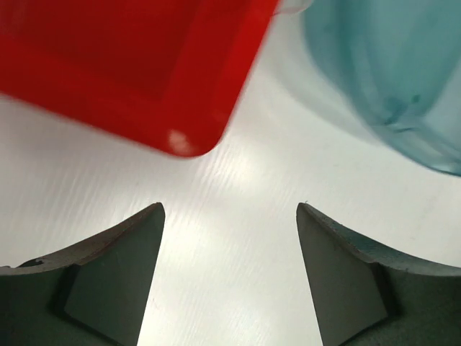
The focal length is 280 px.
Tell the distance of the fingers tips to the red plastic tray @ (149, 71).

Around 10.7 centimetres to the red plastic tray @ (149, 71).

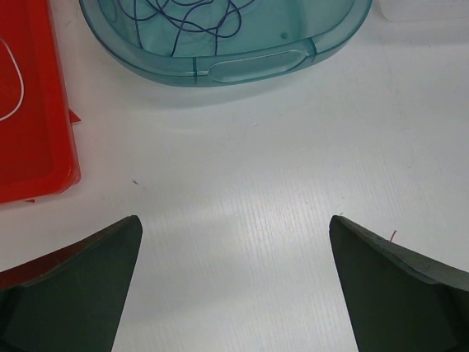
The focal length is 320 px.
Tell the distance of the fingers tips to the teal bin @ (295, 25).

Around 29.5 centimetres to the teal bin @ (295, 25).

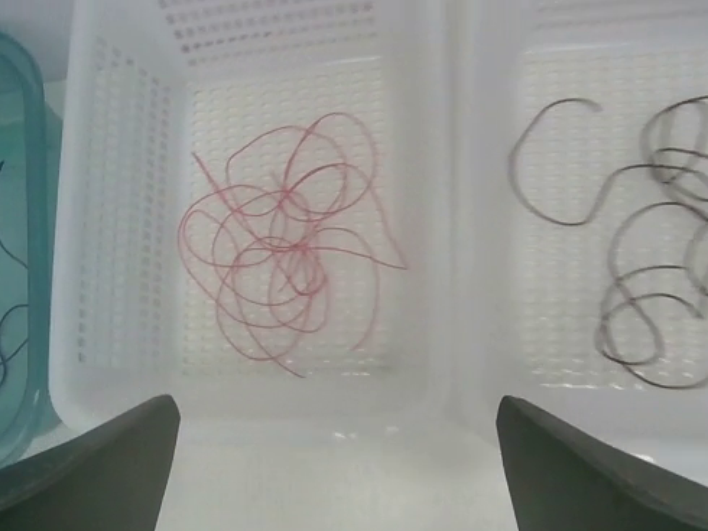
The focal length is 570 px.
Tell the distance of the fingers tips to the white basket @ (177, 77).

Around 44.6 centimetres to the white basket @ (177, 77).

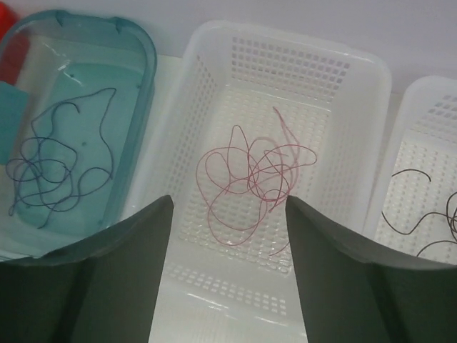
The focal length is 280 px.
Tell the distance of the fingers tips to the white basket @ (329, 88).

Around 34.2 centimetres to the white basket @ (329, 88).

